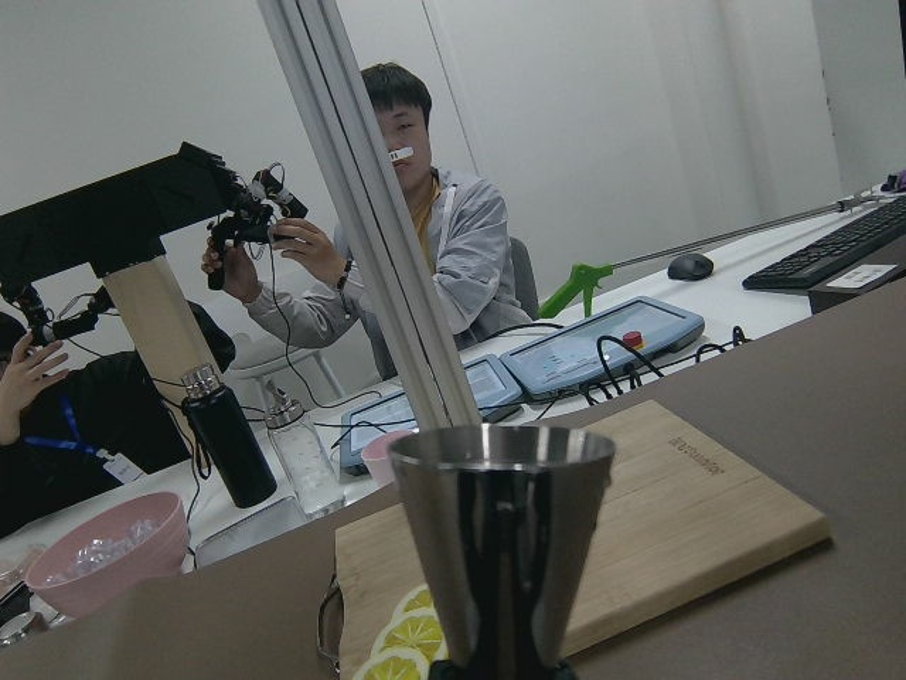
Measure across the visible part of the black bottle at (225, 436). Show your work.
True span ≈ 7.1 cm
Edges: (204, 447), (248, 425)
Apparent span = √((248 − 204)² + (447 − 425)²) = 49 px
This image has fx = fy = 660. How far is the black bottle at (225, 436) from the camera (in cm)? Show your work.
Distance from the camera = focal length × true span / apparent span = 660 × 7.1 / 49 = 95.6 cm
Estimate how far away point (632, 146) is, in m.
2.676
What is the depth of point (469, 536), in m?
0.123
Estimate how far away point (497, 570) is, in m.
0.124
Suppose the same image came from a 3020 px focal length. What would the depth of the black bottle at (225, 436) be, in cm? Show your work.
Distance from the camera = focal length × true span / apparent span = 3020 × 7.1 / 49 = 437.6 cm
